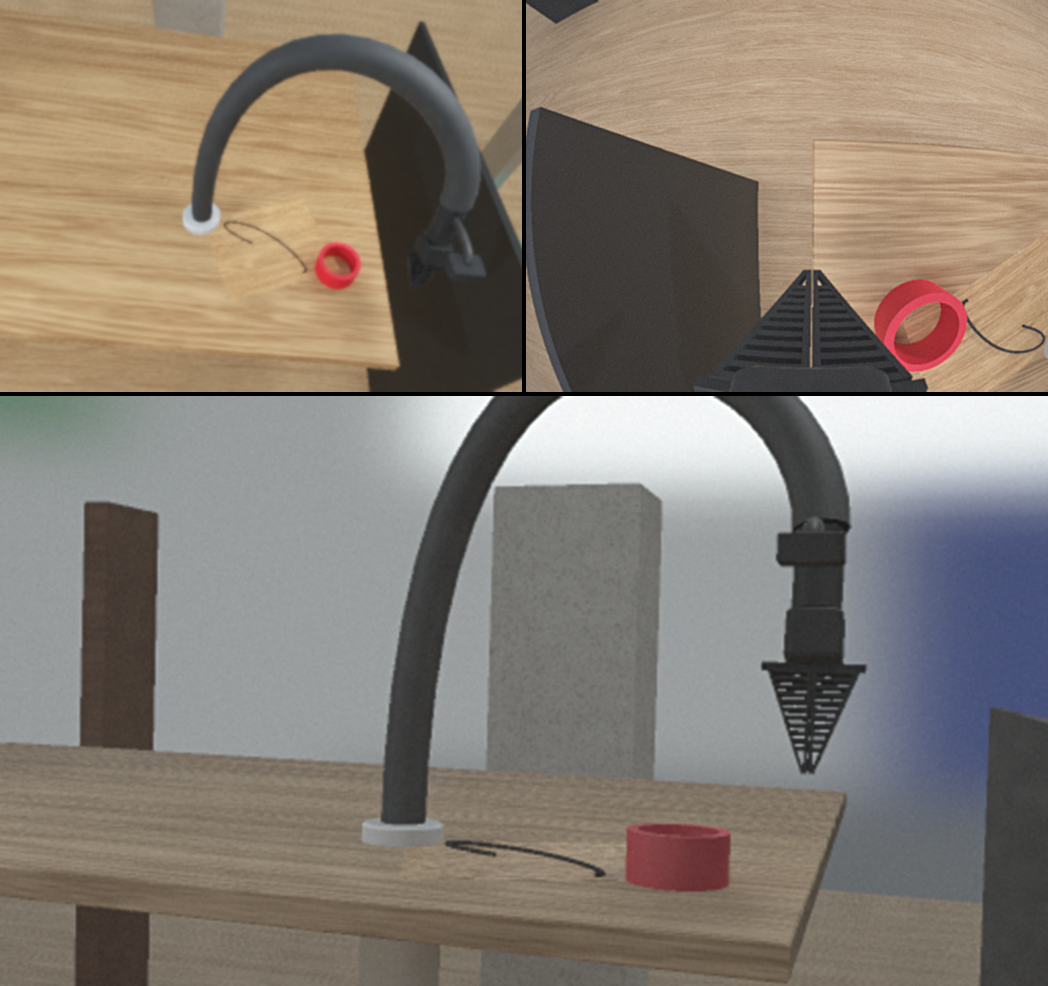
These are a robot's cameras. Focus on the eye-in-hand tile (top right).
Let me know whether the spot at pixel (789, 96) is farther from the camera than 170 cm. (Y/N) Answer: N
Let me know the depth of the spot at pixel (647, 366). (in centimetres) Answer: 28 cm
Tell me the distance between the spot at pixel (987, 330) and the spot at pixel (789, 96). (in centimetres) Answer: 110 cm
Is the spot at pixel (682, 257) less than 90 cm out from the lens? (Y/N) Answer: Y
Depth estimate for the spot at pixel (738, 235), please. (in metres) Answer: 0.81 m
